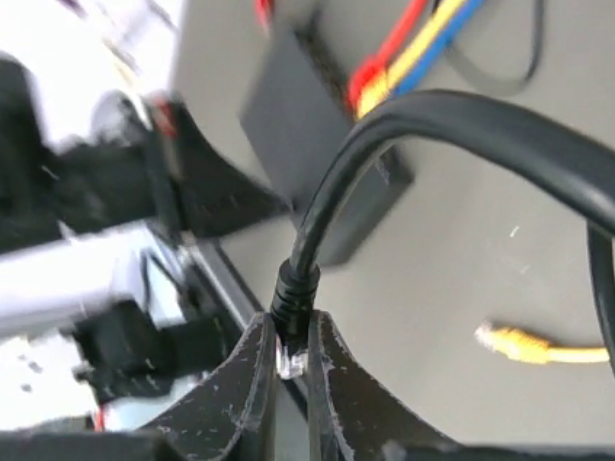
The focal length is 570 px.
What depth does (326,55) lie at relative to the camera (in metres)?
0.424

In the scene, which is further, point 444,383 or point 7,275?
point 7,275

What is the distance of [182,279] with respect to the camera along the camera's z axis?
0.660 metres

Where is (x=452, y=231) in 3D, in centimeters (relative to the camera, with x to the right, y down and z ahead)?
(8.8, 0.1, 34.7)

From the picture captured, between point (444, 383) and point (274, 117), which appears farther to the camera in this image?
point (274, 117)

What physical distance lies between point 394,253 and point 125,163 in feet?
0.605

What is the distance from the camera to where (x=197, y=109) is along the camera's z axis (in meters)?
0.605

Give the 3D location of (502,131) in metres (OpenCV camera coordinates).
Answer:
(0.021, -0.011, 0.062)

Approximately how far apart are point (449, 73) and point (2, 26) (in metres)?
0.501

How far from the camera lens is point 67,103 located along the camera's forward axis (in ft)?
2.278

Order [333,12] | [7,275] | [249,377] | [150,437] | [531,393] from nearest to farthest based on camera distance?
[150,437] → [249,377] → [531,393] → [333,12] → [7,275]

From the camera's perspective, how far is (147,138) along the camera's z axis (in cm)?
35.2

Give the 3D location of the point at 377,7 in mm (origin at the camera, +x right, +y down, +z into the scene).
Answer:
(46, -147, 379)

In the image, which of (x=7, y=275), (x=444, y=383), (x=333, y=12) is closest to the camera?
(x=444, y=383)

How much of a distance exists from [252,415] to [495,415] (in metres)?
0.292

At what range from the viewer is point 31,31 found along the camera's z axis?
62.0cm

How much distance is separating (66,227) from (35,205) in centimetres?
2.4

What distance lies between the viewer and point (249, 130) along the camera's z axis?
1.560 ft

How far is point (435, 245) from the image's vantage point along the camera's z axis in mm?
360

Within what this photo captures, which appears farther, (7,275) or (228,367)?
(7,275)

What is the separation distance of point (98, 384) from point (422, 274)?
302mm

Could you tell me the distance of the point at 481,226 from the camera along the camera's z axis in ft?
1.081

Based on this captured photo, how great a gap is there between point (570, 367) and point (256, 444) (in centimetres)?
27.0
